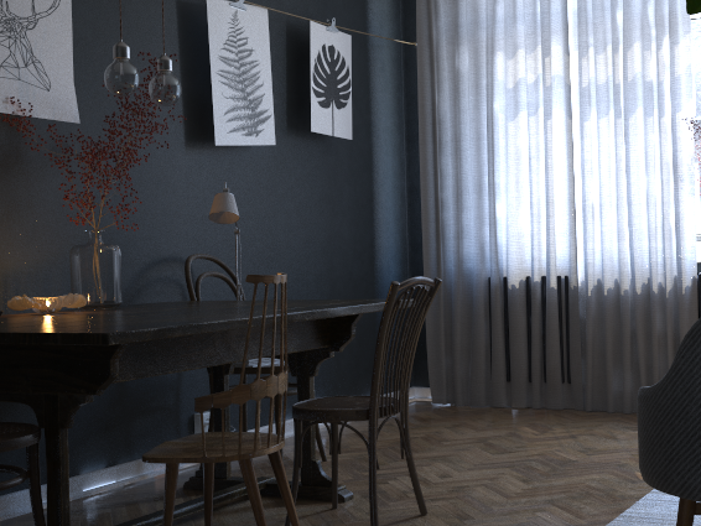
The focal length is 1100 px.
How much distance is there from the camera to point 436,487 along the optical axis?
4186 mm

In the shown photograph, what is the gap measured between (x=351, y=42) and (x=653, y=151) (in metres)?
1.72

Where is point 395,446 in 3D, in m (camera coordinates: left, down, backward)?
(-0.21, 0.85, -5.11)

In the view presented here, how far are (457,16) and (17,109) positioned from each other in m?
3.07

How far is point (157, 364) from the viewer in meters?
3.24

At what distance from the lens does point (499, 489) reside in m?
4.09

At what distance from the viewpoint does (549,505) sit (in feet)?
12.5

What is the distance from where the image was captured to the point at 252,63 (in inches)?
204

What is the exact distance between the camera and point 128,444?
4581 millimetres

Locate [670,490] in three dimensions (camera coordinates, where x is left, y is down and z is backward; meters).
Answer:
(-0.69, 0.49, -2.34)

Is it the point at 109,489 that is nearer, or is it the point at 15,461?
the point at 15,461

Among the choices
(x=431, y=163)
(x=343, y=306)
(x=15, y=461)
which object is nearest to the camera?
(x=343, y=306)

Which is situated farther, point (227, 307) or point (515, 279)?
point (515, 279)

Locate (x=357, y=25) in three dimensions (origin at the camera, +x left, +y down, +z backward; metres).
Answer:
(-0.04, -1.35, -6.22)

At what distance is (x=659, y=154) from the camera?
18.6 feet

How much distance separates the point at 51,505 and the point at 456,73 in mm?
3941

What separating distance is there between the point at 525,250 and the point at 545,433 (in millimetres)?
1244

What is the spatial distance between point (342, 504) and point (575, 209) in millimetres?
2574

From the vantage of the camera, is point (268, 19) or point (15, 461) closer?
point (15, 461)

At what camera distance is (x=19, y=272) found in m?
4.11

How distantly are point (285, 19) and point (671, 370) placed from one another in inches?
148

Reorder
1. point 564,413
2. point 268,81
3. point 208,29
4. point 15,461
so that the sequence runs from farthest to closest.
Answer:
point 564,413 > point 268,81 > point 208,29 > point 15,461

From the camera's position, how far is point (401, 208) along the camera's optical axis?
261 inches
